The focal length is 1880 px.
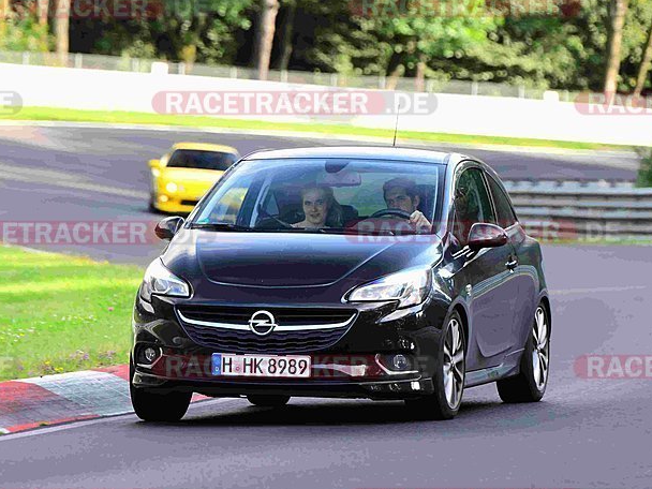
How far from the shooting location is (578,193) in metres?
33.7

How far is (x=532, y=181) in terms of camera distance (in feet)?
125

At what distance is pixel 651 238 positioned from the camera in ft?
108

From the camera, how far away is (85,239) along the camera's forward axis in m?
27.3

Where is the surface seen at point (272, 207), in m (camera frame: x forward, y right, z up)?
(11.38, -0.32, 0.22)

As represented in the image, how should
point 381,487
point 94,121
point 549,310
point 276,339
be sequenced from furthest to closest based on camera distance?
1. point 94,121
2. point 549,310
3. point 276,339
4. point 381,487

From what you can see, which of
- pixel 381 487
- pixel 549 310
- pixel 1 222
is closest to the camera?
pixel 381 487

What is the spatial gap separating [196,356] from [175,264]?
0.61 meters

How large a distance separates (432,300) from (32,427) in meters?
2.39

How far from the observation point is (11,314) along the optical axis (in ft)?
55.3

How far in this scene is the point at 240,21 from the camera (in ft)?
260

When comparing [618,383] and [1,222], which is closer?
[618,383]

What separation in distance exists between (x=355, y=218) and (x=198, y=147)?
2468 centimetres

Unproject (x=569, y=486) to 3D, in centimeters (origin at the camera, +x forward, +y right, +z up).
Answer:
(839, 108, -107)

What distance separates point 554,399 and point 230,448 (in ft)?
12.4

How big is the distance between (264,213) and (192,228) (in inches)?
17.5

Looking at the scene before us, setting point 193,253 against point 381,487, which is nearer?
point 381,487

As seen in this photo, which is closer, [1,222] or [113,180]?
[1,222]

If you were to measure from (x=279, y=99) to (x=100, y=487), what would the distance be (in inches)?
2168

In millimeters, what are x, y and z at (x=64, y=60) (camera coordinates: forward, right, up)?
(60766, -8435, 5942)

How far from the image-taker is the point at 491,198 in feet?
41.1

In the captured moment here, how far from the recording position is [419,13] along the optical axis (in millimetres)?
78544

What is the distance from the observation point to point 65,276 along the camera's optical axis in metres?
20.8
